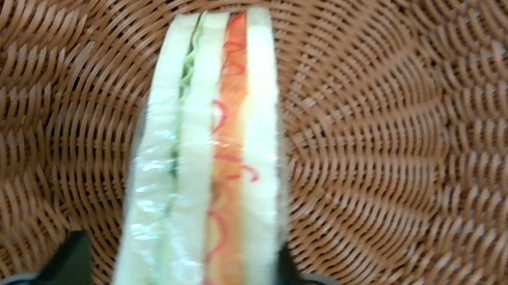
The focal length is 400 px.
Q1. Identify whether the sandwich @ <207, 205> is left or right of the gripper in the image. Tell me briefly.
A1. Relative to the end effector, the sandwich @ <207, 205> falls on the right.

